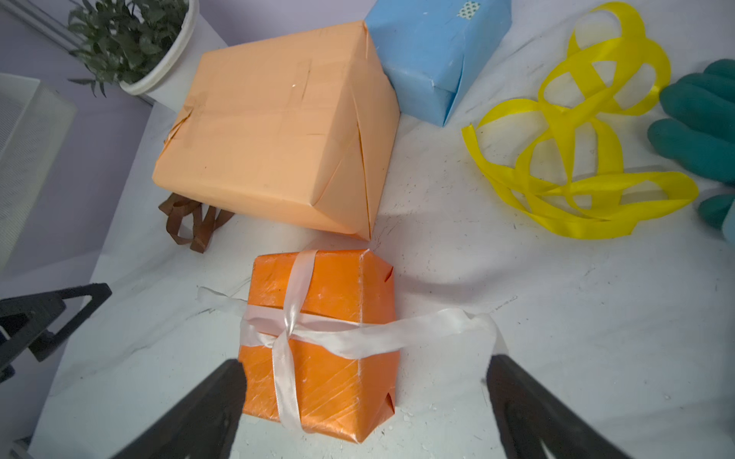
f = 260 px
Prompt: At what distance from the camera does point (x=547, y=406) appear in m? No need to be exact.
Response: Around 0.07m.

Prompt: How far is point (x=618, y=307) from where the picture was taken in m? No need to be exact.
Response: Looks like 0.21m.

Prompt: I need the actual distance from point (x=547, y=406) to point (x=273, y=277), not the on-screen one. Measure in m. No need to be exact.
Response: It comes to 0.23m.

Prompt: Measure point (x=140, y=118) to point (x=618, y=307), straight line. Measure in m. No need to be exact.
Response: Roughly 0.94m in a straight line.

